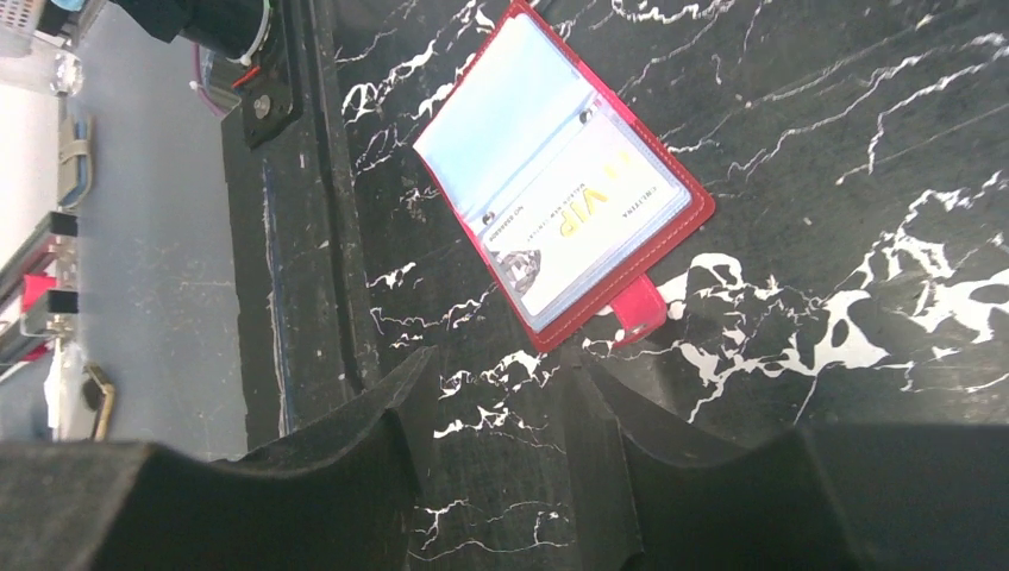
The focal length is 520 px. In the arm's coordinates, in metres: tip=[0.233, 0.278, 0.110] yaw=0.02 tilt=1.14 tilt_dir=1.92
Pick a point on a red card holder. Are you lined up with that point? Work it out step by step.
Red card holder: pixel (625, 290)
Going straight down, the gripper lands at: (626, 362)
Error right in the image: about 0.003 m
Error up in the image: about 0.031 m
Image right, in the arm's axes = (cos(yaw), sin(yaw)) = (cos(0.02), sin(0.02)) = (1.000, 0.020)
Image up, in the arm's axes = (-sin(yaw), cos(yaw)) = (-0.020, 1.000)
Move = error right * image right + error up * image up = 0.003 * (1.000, 0.020) + 0.031 * (-0.020, 1.000) = (0.002, 0.031) m
Target = tip + move = (0.233, 0.278) + (0.002, 0.031) = (0.235, 0.309) m
Distance to move = sqrt(0.002^2 + 0.031^2) = 0.031 m
Lined up (within 0.02 m)? 0.031 >= 0.02, so no
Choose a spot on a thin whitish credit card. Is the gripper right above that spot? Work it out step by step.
Thin whitish credit card: pixel (603, 195)
Going straight down, the gripper lands at: (626, 362)
Error right in the image: about -0.002 m
Error up in the image: about 0.073 m
Image right, in the arm's axes = (cos(yaw), sin(yaw)) = (cos(0.02), sin(0.02)) = (1.000, 0.020)
Image up, in the arm's axes = (-sin(yaw), cos(yaw)) = (-0.020, 1.000)
Move = error right * image right + error up * image up = -0.002 * (1.000, 0.020) + 0.073 * (-0.020, 1.000) = (-0.003, 0.073) m
Target = tip + move = (0.233, 0.278) + (-0.003, 0.073) = (0.230, 0.351) m
Distance to move = sqrt((-0.003)^2 + 0.073^2) = 0.073 m
Lined up (within 0.02 m)? 0.073 >= 0.02, so no
